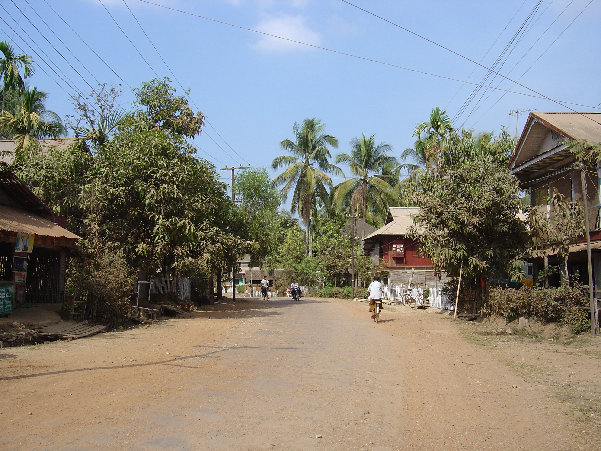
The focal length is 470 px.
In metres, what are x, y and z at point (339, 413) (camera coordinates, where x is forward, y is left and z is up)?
(5.96, -0.49, -2.36)

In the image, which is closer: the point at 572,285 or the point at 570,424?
the point at 570,424

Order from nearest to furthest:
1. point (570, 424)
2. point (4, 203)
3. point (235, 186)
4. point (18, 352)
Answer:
1. point (570, 424)
2. point (18, 352)
3. point (4, 203)
4. point (235, 186)

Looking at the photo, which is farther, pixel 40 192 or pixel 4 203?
pixel 40 192

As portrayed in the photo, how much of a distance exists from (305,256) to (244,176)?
56.3ft

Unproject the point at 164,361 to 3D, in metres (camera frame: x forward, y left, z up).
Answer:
(9.51, 2.73, -2.74)

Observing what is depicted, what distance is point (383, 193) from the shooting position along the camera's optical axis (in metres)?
46.7

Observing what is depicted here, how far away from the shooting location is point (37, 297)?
15.5m

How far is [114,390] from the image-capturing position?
6.93 meters

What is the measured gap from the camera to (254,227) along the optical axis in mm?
32188

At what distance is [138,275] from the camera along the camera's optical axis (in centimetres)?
2083

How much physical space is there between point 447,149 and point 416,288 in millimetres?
14830

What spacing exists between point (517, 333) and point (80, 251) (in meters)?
13.7

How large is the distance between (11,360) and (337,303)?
25.7m

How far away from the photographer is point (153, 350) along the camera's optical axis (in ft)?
36.0

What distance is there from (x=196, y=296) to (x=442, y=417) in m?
24.4

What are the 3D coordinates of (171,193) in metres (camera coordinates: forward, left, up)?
(18.14, 4.94, 1.24)

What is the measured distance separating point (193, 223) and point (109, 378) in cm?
1179

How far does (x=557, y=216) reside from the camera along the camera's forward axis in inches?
580

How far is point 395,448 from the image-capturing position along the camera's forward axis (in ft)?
15.8

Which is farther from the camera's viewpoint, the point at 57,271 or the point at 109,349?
the point at 57,271

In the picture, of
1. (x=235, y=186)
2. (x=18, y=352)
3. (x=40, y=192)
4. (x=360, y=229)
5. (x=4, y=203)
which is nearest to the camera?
(x=18, y=352)

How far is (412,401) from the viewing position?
6711mm
